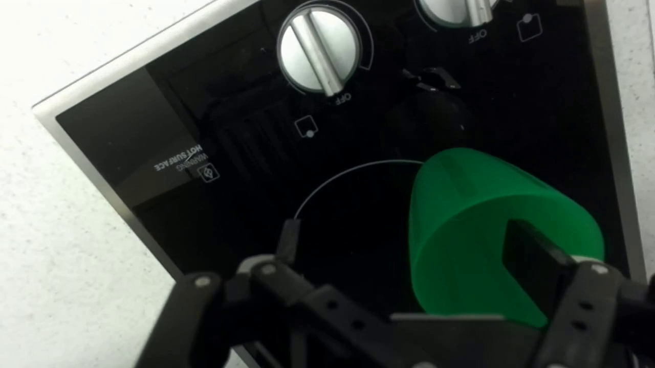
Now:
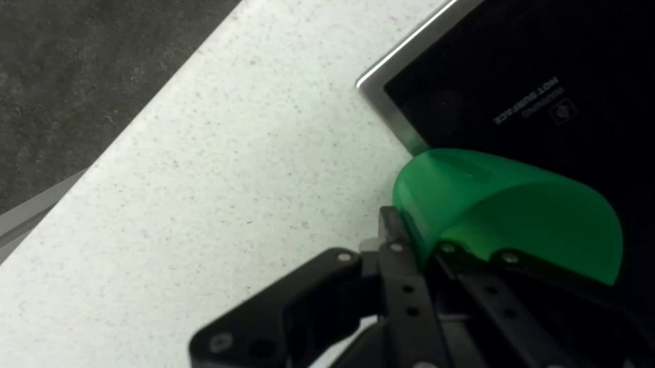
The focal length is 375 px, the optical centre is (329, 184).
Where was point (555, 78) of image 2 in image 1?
[195, 145]
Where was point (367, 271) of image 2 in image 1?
on the gripper
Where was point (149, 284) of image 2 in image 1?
out of view
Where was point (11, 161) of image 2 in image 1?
out of view
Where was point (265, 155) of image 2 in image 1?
out of view
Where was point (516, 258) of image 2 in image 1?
on the gripper
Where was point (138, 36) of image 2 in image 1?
out of view
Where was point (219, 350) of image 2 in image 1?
on the gripper
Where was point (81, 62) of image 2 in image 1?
out of view
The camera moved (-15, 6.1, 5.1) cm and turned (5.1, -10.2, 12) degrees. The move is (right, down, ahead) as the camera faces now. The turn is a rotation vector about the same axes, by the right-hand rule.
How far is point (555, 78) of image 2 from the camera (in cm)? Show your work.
In image 1: (195, 145)
Lens distortion: small
Without the rotation = (195, 145) rotated by (-5.1, 10.2, -12) degrees = (265, 200)
Shift in x = 265 - 555 = -290 px
Pixels from centre = 265 - 329 = -64 px
Depth = (focal length * move right - pixels from centre * move ahead) / shift = (375 * (-15) - (-64) * 5.1) / (-290) = (-5625 - (-326.4)) / (-290) = -5298.6 / (-290) = 18.3 cm
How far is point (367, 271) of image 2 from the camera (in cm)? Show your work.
In image 1: it moves with the camera, so can't triangulate
Depth ≈ 12.3 cm
